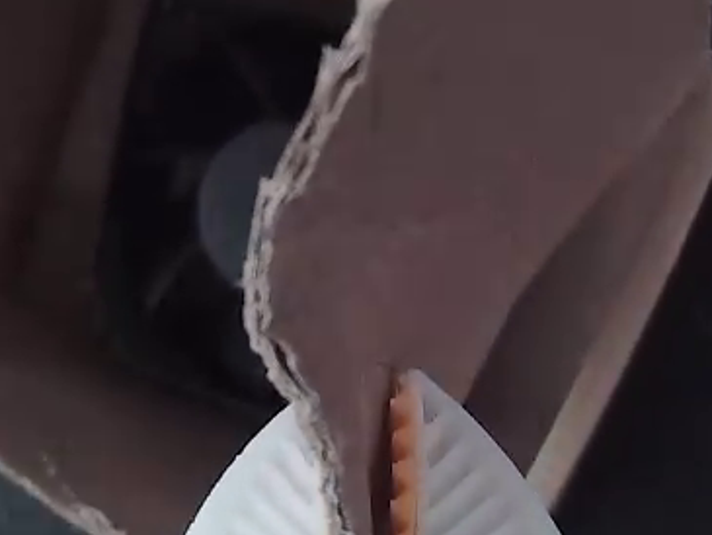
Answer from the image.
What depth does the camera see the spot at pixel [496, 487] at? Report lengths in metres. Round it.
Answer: Estimated at 0.12 metres.
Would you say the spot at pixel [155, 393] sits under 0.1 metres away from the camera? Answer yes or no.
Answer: no
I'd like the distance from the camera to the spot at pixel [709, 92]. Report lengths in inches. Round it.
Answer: That's 7 inches.
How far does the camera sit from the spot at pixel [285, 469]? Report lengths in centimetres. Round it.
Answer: Roughly 13 centimetres.
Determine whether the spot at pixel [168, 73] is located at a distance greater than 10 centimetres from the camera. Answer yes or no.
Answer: yes
